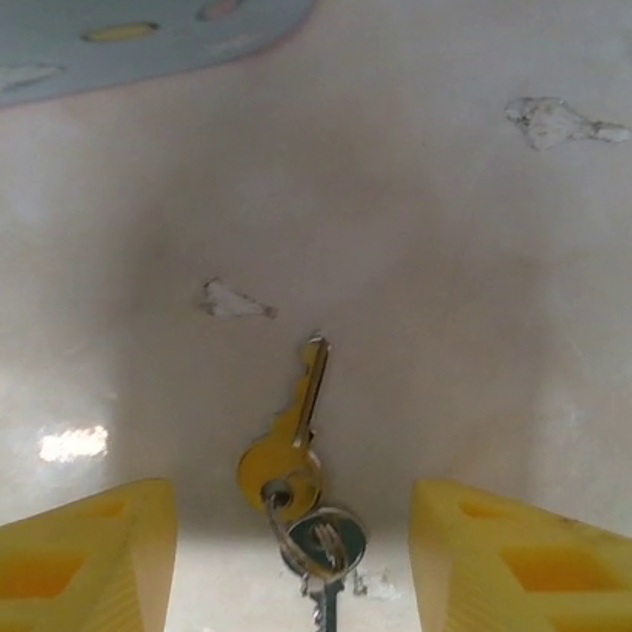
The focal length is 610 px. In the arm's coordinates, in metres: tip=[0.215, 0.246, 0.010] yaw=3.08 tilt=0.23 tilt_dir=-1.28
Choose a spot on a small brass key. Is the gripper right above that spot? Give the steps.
Small brass key: pixel (299, 414)
Going straight down, the gripper lands at: (294, 496)
Error right in the image ≈ 0.000 m
Error up in the image ≈ 0.014 m
Image right, in the arm's axes = (cos(yaw), sin(yaw)) = (cos(3.08), sin(3.08)) = (-0.998, 0.062)
Image up, in the arm's axes = (-sin(yaw), cos(yaw)) = (-0.062, -0.998)
Move = error right · image right + error up · image up = 0.000 · (-0.998, 0.062) + 0.014 · (-0.062, -0.998) = (-0.001, -0.014) m
Target = tip + move = (0.215, 0.246) + (-0.001, -0.014) = (0.214, 0.232) m
Length of the move = √((-0.001)² + (-0.014)²) = 0.014 m
Lined up (within 0.02 m)? 0.014 < 0.02, so yes
